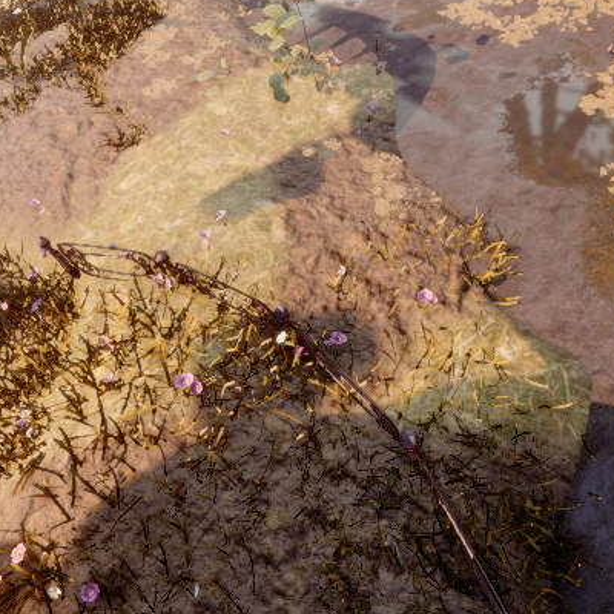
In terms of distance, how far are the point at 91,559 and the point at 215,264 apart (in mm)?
3715

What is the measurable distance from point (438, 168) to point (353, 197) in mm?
1593

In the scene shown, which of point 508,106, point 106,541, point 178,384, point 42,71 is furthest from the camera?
point 42,71

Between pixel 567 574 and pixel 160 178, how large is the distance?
8140mm

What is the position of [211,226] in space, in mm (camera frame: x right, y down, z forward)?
(-1472, -1319, 7892)

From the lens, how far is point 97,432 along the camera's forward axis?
5436mm

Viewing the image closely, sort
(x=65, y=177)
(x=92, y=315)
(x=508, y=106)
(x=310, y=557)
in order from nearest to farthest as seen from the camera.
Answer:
(x=310, y=557) < (x=92, y=315) < (x=508, y=106) < (x=65, y=177)

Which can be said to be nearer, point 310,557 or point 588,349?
point 310,557

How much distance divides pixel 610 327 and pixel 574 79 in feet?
17.8

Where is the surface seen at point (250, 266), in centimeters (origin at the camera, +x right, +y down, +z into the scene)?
(-78, -64, 733)

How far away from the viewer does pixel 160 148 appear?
9.43m

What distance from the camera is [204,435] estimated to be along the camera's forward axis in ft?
17.4

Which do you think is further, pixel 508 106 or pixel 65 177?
pixel 65 177

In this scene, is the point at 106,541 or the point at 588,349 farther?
the point at 588,349

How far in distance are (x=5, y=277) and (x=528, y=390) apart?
7.78 metres

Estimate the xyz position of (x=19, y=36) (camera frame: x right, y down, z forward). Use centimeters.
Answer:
(-763, -733, 1337)

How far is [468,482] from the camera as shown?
4.91m

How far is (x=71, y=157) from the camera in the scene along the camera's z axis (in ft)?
32.7

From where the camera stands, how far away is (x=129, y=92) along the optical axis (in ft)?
35.7

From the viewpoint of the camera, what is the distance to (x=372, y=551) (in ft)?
15.3

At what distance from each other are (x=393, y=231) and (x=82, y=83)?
872 centimetres

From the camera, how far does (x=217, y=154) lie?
895 cm

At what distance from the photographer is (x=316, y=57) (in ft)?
35.6
